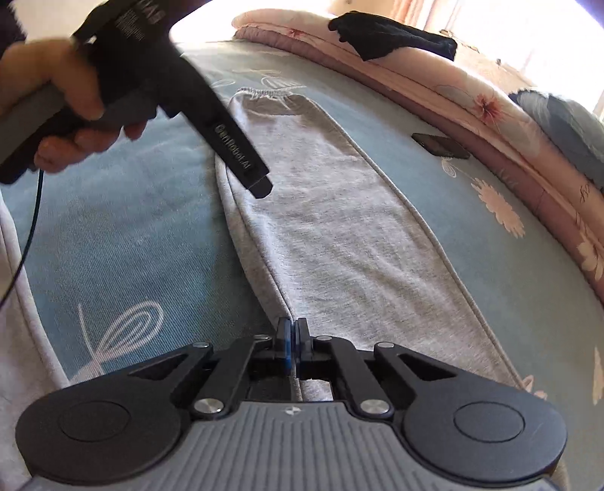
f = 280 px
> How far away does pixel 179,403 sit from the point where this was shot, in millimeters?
60 millimeters
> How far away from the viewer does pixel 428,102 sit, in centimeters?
58.2 centimeters
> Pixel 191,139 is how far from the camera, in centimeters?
30.6 centimeters
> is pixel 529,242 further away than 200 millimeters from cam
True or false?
True
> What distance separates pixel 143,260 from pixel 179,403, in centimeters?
16.5 centimeters
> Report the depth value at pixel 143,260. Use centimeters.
19.5 centimeters
